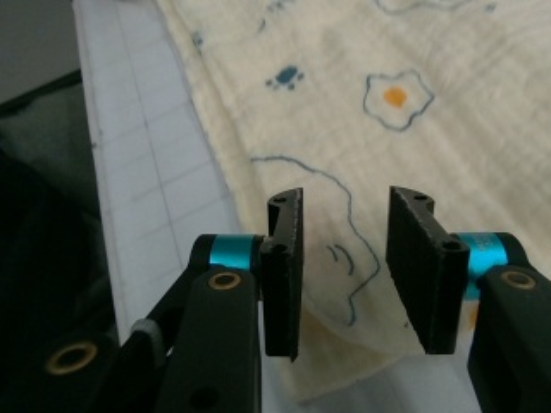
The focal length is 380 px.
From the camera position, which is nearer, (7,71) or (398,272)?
(398,272)

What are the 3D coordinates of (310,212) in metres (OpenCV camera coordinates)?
(0.013, 0.002, 0.131)

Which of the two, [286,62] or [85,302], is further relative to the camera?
[85,302]

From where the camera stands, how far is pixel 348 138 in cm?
14.2

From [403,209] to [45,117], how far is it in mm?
321

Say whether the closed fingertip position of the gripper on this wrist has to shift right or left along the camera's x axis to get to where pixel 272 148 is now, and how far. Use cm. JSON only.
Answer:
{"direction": "left", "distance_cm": 1.9}

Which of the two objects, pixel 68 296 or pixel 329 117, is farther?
pixel 68 296

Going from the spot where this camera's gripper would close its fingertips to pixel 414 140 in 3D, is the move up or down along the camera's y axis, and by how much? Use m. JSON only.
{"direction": "up", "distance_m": 0.031}

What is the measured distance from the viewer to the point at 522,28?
0.145 m

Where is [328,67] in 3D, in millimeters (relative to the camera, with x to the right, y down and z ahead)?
(23, -61, 163)

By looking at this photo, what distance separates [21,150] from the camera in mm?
307

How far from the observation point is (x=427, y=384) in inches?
3.77

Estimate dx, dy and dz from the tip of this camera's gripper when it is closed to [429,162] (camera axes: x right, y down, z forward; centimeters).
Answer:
(3.6, -2.2, 1.6)

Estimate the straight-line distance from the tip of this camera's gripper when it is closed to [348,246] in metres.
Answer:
0.013

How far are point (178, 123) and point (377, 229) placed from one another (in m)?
0.104

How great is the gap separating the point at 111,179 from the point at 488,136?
0.152 metres

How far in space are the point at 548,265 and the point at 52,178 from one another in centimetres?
31.1

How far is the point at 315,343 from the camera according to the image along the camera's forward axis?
0.109 meters

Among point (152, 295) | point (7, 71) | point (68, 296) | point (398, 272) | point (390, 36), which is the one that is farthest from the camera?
point (7, 71)

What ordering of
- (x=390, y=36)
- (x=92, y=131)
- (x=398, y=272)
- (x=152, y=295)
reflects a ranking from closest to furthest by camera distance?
(x=398, y=272) < (x=152, y=295) < (x=390, y=36) < (x=92, y=131)

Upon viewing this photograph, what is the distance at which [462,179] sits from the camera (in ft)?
0.396

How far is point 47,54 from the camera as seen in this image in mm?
1439

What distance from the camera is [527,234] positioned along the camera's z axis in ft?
0.348

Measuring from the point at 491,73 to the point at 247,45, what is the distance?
0.369 ft

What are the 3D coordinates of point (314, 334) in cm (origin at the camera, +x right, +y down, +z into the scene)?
(1.2, 3.8, 11.0)

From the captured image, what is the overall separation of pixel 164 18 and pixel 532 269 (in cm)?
22.4

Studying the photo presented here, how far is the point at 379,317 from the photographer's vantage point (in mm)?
107
